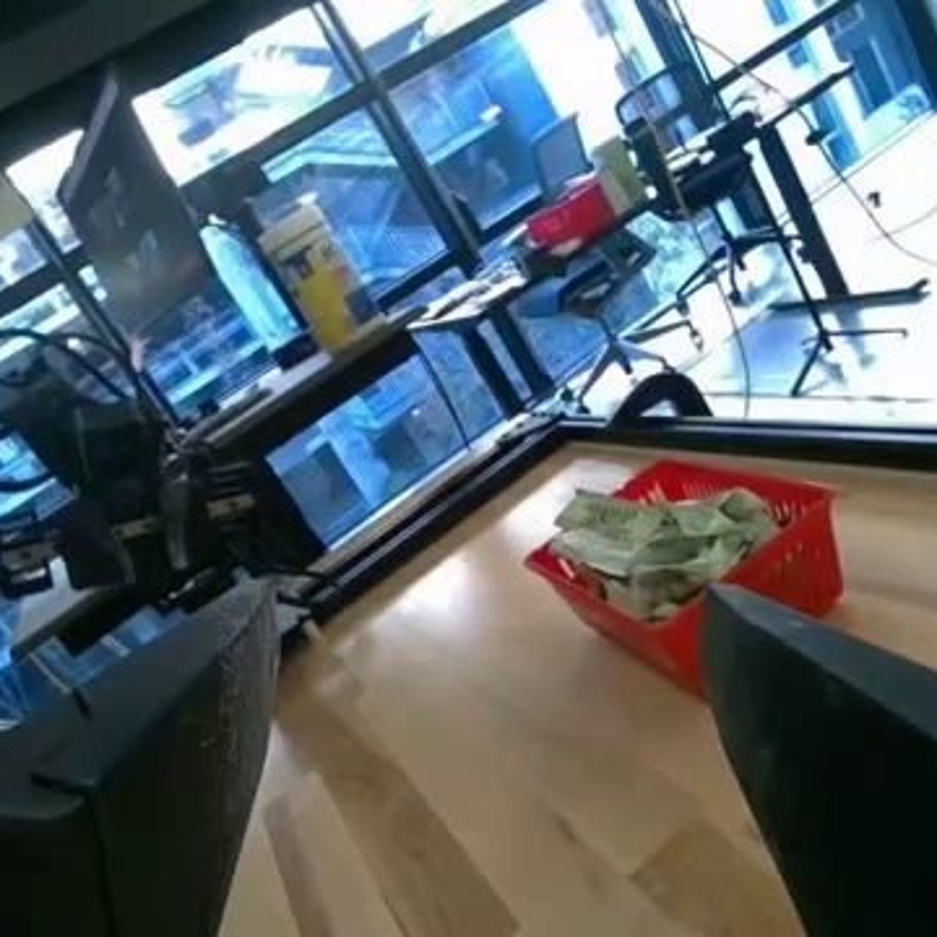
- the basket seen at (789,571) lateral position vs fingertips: 161 millimeters right.
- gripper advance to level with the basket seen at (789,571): 253 millimeters.
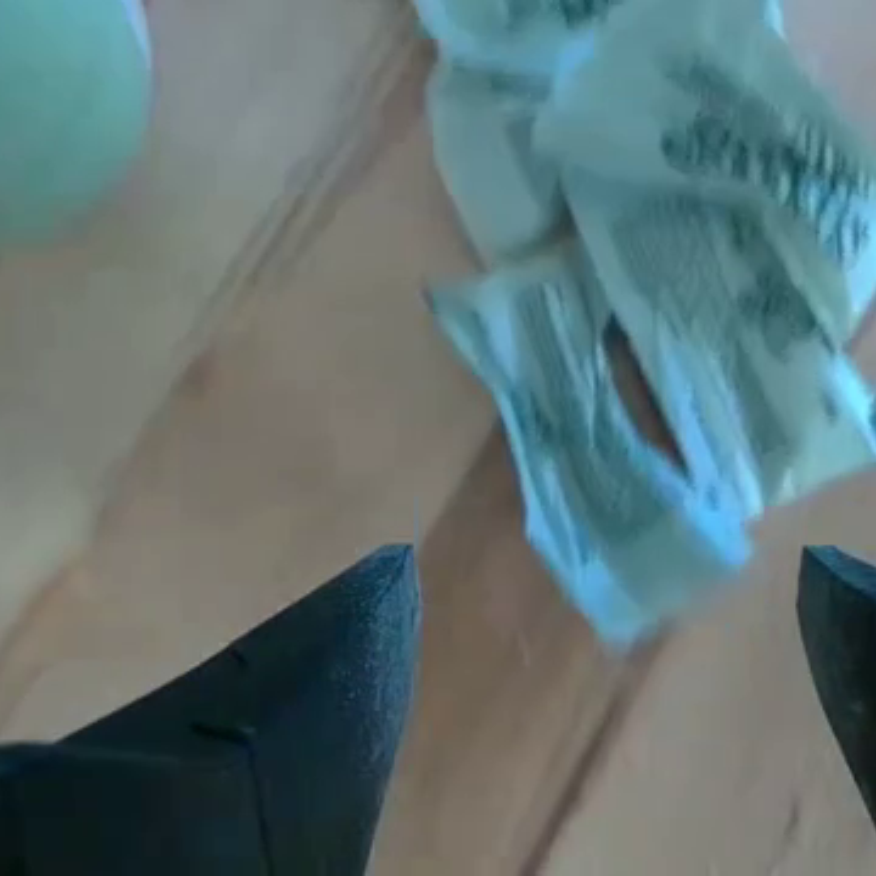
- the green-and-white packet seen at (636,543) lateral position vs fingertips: 3 millimeters right.
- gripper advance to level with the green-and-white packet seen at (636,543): 8 millimeters.
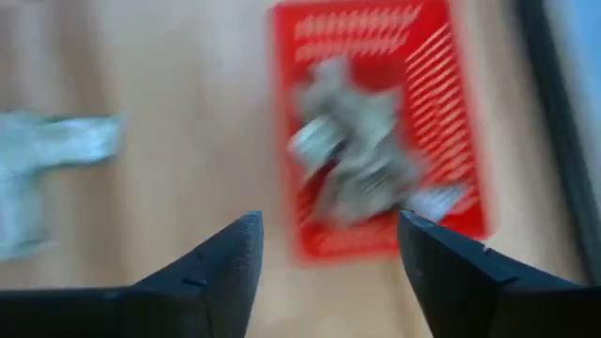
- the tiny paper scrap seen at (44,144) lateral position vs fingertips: 198 millimeters left.
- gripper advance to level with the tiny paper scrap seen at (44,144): 113 millimeters.
